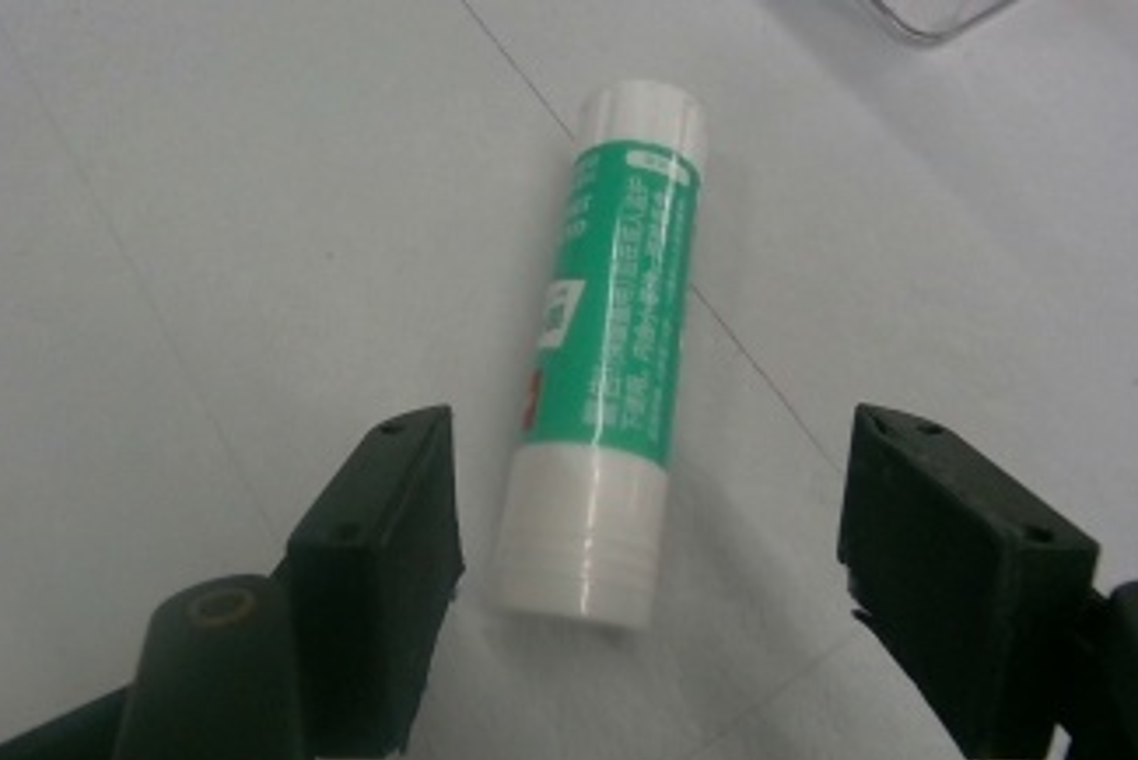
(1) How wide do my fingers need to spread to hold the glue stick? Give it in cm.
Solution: Maybe 2.3 cm.
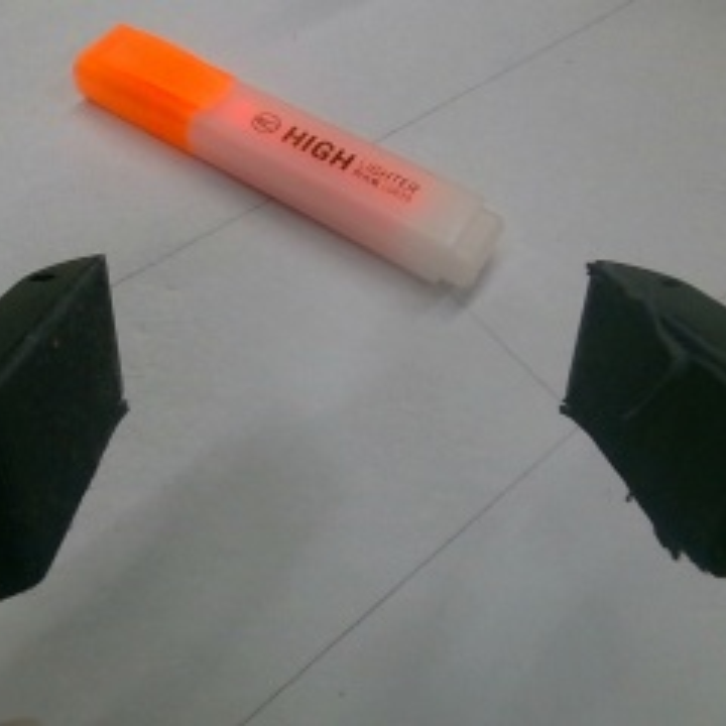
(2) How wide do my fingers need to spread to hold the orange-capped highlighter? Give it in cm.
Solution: Maybe 2.1 cm.
